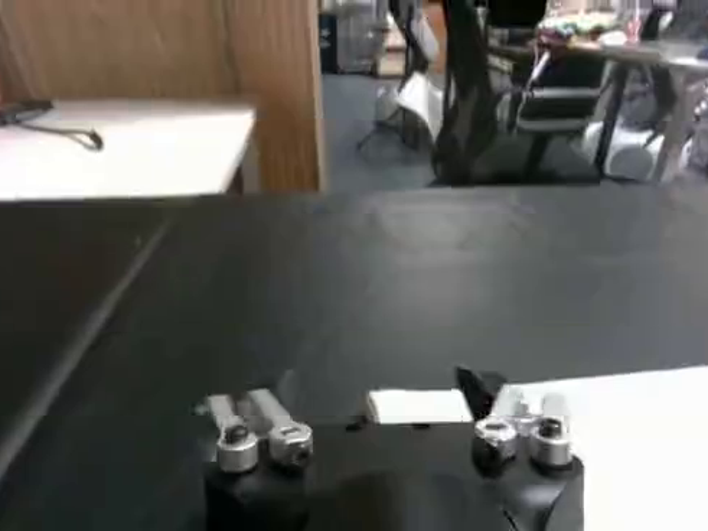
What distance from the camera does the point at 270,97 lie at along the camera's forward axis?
3.569 feet

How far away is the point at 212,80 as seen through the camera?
1.233 m

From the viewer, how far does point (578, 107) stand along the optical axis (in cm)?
367.3

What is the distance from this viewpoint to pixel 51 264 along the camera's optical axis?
1.386 feet

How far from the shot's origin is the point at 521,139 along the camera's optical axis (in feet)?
5.136

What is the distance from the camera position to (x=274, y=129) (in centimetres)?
109.4

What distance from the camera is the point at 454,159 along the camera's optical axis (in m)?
1.696

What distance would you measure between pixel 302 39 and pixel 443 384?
0.794 meters

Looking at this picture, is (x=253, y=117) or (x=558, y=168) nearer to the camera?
(x=253, y=117)

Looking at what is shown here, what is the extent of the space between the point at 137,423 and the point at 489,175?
4.871 feet

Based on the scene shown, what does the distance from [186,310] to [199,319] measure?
1.7 centimetres

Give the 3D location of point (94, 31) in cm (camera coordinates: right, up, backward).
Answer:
(-61.8, 55.9, -113.0)

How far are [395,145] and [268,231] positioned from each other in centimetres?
327.1

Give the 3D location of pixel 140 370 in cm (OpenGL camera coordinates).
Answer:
(-13.8, -6.8, -30.7)

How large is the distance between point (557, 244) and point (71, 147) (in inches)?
29.25

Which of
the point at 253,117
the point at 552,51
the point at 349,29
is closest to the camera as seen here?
the point at 253,117

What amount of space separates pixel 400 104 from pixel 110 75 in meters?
2.589

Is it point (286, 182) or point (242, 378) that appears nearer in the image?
point (242, 378)

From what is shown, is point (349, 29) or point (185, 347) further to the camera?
point (349, 29)

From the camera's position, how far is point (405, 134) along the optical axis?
3.706 m

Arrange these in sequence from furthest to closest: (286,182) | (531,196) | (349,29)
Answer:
(349,29) > (286,182) > (531,196)

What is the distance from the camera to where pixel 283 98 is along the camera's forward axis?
1032 millimetres

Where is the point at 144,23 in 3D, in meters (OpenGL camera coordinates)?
(-0.503, 0.582, -1.142)
